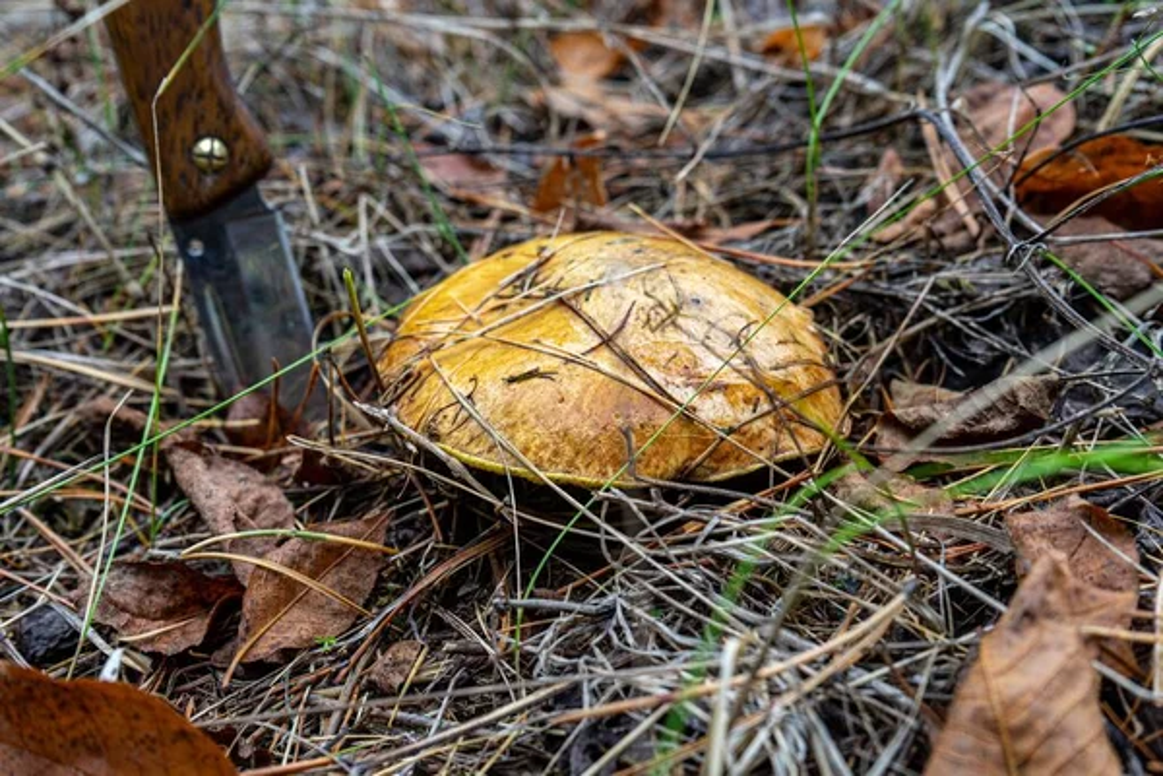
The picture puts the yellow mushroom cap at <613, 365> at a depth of 262 millimetres.
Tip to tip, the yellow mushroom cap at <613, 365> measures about 85 millimetres.
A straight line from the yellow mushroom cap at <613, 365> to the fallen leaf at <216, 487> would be 94 millimetres long.
